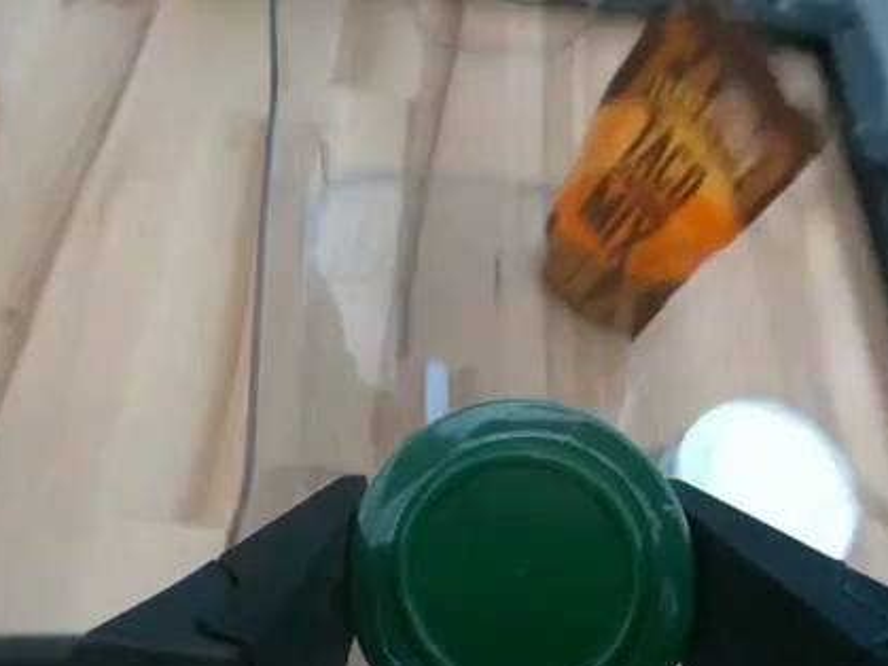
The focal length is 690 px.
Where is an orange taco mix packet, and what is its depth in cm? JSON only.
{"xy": [700, 145], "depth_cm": 22.7}
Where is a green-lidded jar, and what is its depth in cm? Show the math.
Pixel: (520, 554)
Opposite edges: (350, 579), (691, 579)
Apparent span = 691 − 350 = 341 px
Real span ≈ 4.3 cm
Distance from the camera = focal length × real span / apparent span = 690 × 4.3 / 341 = 8.7 cm
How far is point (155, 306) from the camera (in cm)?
27.2
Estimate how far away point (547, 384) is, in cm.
28.5
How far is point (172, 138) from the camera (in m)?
0.31
